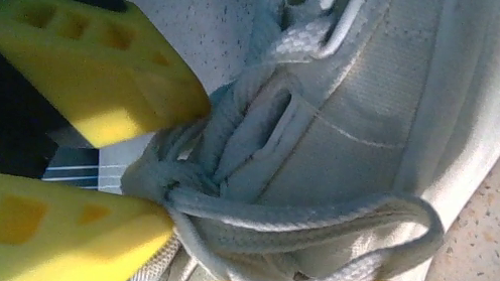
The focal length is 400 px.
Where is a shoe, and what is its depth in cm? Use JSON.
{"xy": [408, 30], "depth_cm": 8.6}
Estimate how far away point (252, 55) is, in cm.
11.6
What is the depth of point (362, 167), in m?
0.10
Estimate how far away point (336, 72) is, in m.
0.09
